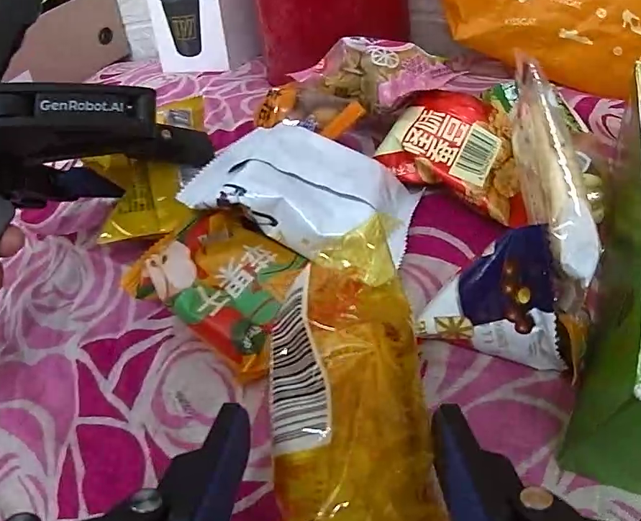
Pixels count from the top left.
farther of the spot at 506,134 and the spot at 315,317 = spot at 506,134
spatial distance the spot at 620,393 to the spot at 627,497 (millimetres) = 65
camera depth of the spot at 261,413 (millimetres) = 157
